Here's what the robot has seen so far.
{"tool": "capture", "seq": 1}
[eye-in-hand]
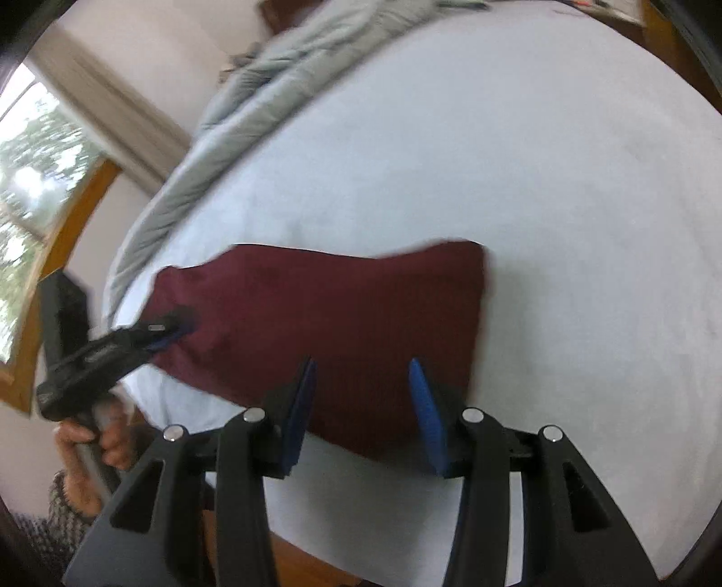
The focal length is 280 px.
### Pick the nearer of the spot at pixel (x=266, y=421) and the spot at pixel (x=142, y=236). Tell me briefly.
The spot at pixel (x=266, y=421), it seems.

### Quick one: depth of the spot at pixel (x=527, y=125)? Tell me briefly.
It's 26.5 cm away.

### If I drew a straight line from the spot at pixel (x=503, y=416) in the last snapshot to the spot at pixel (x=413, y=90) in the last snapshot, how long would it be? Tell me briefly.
Best guess: 57.9 cm.

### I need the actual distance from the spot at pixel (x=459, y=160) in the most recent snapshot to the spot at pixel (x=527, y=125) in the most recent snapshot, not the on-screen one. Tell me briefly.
Estimated: 11.9 cm.

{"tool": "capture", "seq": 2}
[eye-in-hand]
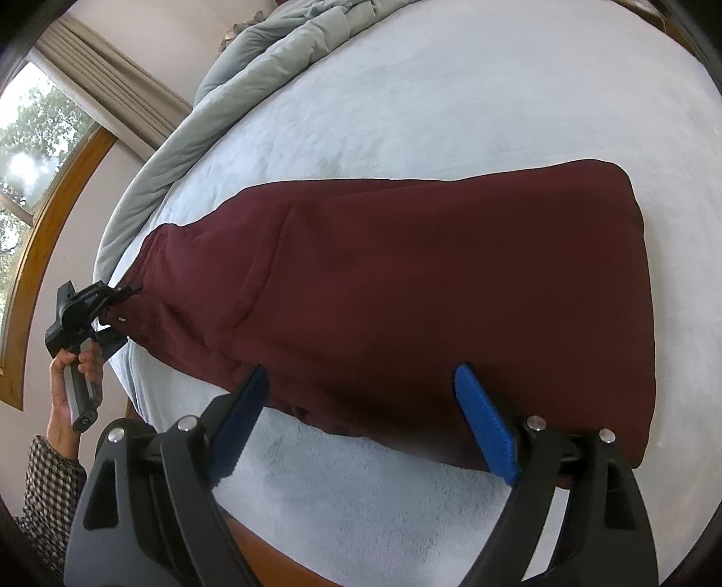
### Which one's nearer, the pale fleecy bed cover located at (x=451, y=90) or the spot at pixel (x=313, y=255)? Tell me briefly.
The spot at pixel (x=313, y=255) is in front.

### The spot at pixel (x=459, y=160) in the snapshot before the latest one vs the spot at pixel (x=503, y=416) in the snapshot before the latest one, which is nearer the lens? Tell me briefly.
It's the spot at pixel (x=503, y=416) in the snapshot before the latest one.

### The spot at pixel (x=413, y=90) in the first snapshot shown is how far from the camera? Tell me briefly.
44.6 cm from the camera.

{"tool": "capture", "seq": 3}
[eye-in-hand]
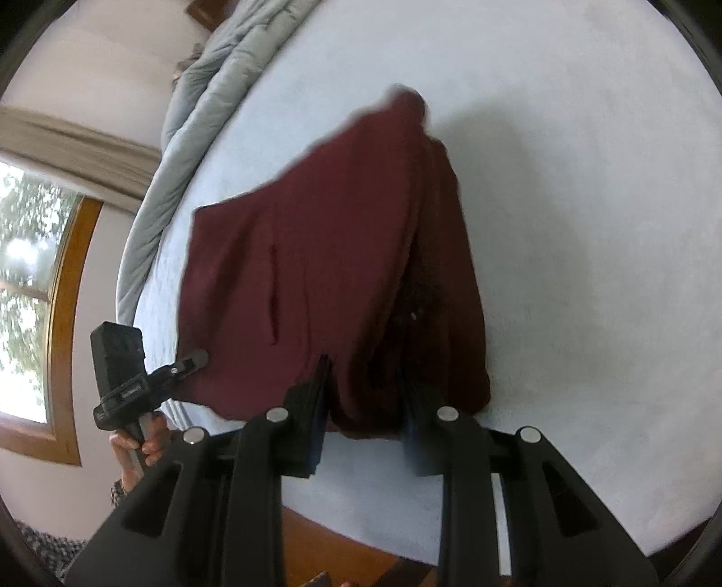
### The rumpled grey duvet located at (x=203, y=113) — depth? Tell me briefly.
I'd say 58.8 cm.

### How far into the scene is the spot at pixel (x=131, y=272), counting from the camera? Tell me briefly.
Looks like 65.7 cm.

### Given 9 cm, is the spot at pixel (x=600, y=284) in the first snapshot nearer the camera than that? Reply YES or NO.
NO.

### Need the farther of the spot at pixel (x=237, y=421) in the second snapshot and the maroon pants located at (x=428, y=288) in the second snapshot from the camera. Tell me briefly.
The maroon pants located at (x=428, y=288) in the second snapshot lies farther out.

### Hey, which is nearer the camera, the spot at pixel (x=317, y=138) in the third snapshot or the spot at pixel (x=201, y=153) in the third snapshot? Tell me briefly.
The spot at pixel (x=317, y=138) in the third snapshot is closest.

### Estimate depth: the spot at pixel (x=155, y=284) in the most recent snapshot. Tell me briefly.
61.7 cm or so.

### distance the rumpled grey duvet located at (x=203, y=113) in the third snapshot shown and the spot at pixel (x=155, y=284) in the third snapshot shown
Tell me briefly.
They're about 51.8 cm apart.

